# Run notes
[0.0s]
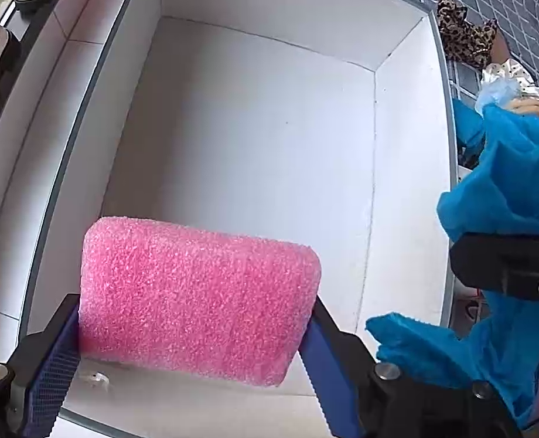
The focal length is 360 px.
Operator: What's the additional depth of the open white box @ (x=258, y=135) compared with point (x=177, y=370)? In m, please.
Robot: 0.162 m.
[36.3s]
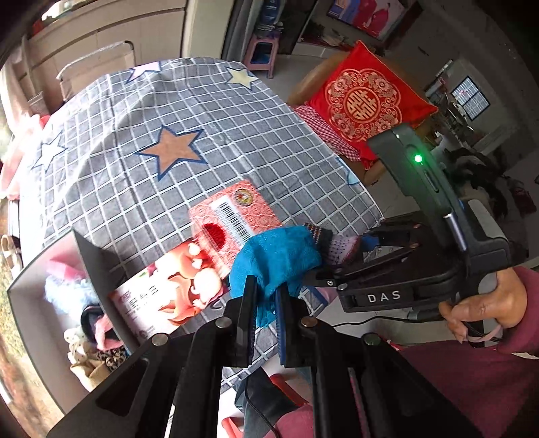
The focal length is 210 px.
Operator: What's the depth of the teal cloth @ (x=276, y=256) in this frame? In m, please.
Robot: 0.127 m.
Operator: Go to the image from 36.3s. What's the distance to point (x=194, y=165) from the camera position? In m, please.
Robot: 0.384 m.
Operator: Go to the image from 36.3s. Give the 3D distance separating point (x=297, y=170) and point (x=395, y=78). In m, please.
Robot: 0.552 m.
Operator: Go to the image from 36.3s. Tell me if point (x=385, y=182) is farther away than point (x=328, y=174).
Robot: Yep.
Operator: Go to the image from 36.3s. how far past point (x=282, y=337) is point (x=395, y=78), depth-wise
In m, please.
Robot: 0.395 m.
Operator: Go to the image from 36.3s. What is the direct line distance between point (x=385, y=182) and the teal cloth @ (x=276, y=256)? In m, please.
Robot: 1.555 m.
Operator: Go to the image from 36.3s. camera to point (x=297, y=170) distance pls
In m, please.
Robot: 0.451 m.
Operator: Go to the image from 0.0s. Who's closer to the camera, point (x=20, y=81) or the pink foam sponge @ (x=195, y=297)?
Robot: The pink foam sponge @ (x=195, y=297).
